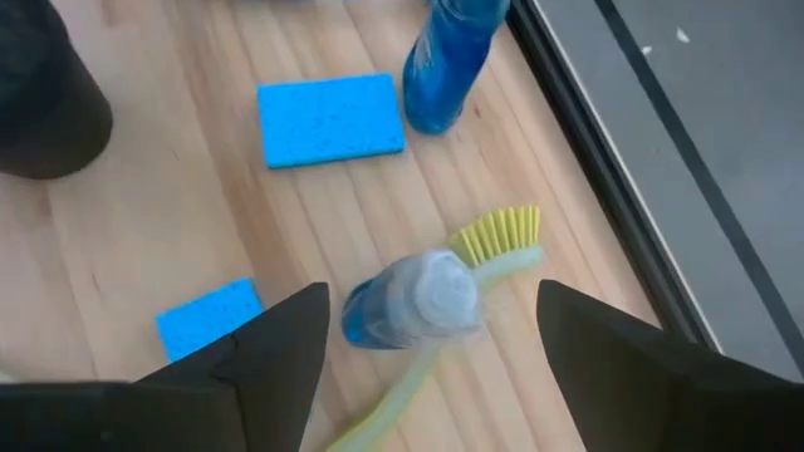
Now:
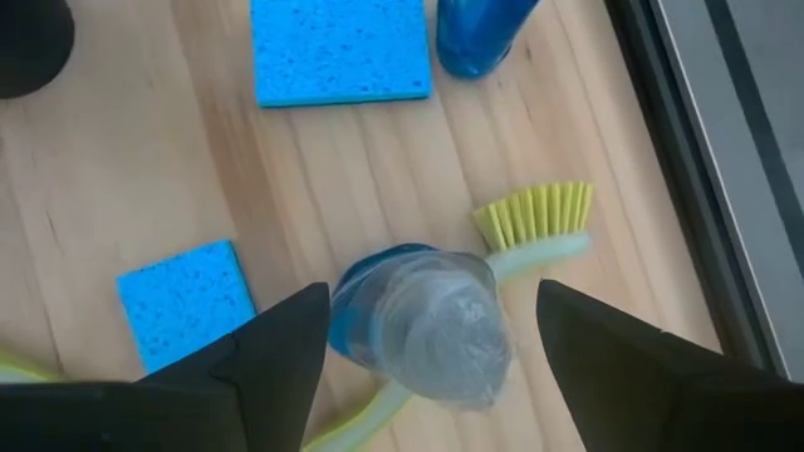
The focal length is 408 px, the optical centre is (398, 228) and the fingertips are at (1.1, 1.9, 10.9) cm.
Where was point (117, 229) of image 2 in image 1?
[152, 277]
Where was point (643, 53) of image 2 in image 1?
[566, 109]
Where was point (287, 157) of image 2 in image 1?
[292, 207]
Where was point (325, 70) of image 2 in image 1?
[320, 136]
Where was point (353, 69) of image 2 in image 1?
[342, 133]
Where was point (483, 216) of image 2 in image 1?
[457, 240]
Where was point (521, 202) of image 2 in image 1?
[486, 225]
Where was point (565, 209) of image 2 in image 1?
[521, 227]
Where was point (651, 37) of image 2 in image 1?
[570, 98]
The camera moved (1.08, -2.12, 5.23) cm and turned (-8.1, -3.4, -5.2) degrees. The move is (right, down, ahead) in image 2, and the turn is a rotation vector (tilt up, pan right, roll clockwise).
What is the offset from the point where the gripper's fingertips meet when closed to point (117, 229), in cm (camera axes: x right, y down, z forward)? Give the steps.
Match in image 1: (152, 277)
Lens distortion: small
Without the rotation = (152, 277) rotated by (8.1, 3.4, 5.2) degrees = (184, 198)
Parallax in x = 184 - 117 = 67 px
Pixels from centre = 184 - 398 = -214 px
Depth = (focal length * move right - pixels from centre * move ahead) / parallax = (408 * 1.08 - (-214) * 5.23) / 67 = (440.64 - (-1119.22)) / 67 = 1559.86 / 67 = 23.3 cm
Right of the camera ~ -16.3 cm
Down from the camera ~ 0.1 cm
Offset = (right, down, depth) - fingertips = (-16.3, 0.1, 23.3) - (1.1, 1.9, 10.9) = (-17.4, -1.8, 12.4) cm
Between the fingers? no
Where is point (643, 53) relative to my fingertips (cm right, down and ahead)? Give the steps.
Match in image 1: (566, 109)
Lens distortion: small, but the parallax is too slight for a reliable depth
Estimated depth ~ 26.3 cm
Right of the camera ~ 16.0 cm
Down from the camera ~ -11.4 cm
Offset = (right, down, depth) - fingertips = (16.0, -11.4, 26.3) - (1.1, 1.9, 10.9) = (14.9, -13.3, 15.4) cm
Between the fingers? no
